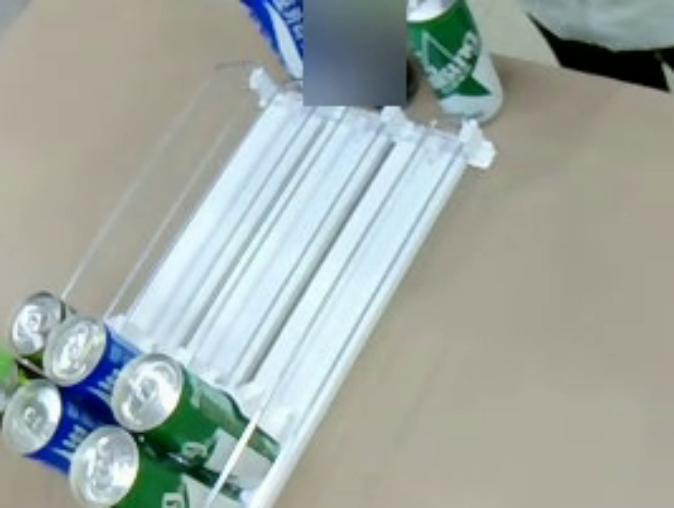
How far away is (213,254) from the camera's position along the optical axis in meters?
0.769

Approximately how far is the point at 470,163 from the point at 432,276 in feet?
0.321

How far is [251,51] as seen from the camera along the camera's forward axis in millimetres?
886

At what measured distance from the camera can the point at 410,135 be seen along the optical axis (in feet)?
2.413

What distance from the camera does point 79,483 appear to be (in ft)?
1.768

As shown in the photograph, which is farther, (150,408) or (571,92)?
(571,92)

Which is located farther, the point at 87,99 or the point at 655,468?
the point at 87,99

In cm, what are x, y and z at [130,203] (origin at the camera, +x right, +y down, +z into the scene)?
(-19.5, -4.8, 85.2)

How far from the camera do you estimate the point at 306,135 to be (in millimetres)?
791

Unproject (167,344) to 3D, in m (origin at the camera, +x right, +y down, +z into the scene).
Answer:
(-0.139, 0.073, 0.742)

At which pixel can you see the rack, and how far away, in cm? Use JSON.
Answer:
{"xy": [329, 198], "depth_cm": 74.7}

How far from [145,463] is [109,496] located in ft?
0.097

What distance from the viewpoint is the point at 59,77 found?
101.3cm

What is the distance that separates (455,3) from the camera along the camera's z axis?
0.644 m

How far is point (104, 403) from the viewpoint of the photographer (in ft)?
2.016

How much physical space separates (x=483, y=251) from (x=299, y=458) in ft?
0.662

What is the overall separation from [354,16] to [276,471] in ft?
1.138

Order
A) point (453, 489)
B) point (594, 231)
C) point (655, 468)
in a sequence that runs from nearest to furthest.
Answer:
point (655, 468)
point (453, 489)
point (594, 231)
